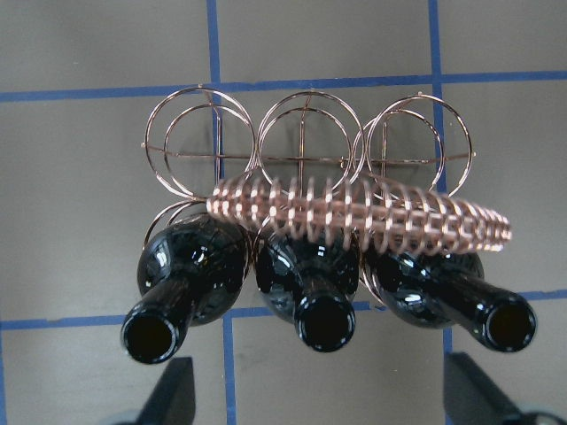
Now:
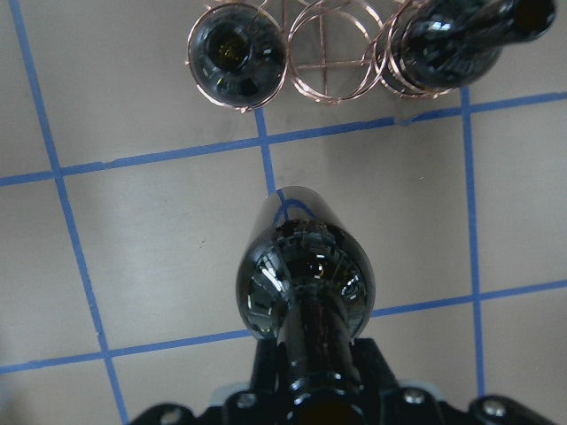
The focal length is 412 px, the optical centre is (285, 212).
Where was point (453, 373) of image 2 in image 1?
out of view
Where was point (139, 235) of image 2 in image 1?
[74, 405]
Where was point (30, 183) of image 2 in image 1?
out of view
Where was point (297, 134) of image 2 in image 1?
[263, 310]
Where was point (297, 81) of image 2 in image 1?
hidden
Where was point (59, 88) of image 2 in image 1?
[15, 238]
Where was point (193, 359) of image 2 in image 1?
out of view
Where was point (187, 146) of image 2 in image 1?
hidden
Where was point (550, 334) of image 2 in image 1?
out of view
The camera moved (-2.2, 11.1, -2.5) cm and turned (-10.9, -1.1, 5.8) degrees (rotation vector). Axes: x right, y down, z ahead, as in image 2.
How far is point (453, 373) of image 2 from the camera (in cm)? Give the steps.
Same point in image 1: out of view, so can't triangulate
Depth ≈ 54.7 cm
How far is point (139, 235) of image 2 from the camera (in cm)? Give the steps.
Same point in image 1: (74, 405)
Lens distortion: small
With the camera's turn undone = (74, 405) rotated by (10.9, 1.1, -5.8) degrees = (113, 333)
Disparity in y = 333 − 235 = 98 px
Pixels from centre = 333 − 212 = 121 px
Depth = (focal length × move down − pixels from centre × move ahead) / disparity = (412 × 11.1 − 121 × (-2.5)) / 98 = (4573.2 − (-302.5)) / 98 = 4875.7 / 98 = 49.8 cm
